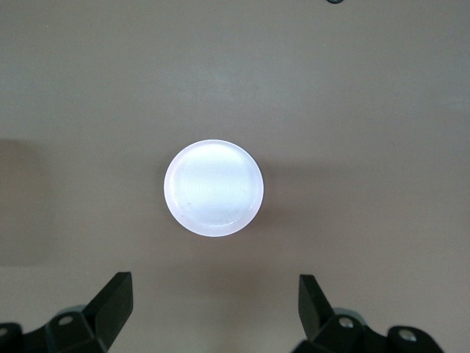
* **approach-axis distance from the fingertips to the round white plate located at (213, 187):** 37.8 cm
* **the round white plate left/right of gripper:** left
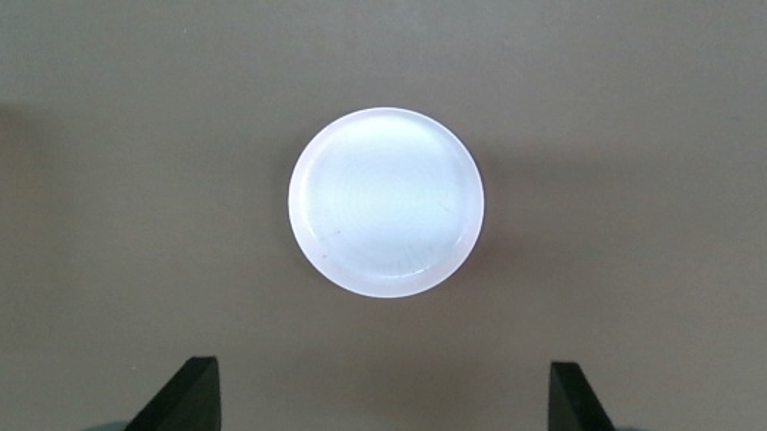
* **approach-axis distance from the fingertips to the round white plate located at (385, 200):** 38.0 cm
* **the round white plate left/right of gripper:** left
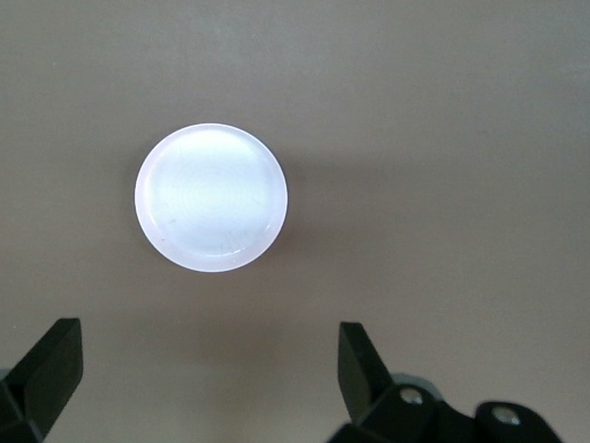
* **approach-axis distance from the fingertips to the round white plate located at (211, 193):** 38.0 cm
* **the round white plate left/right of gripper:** left
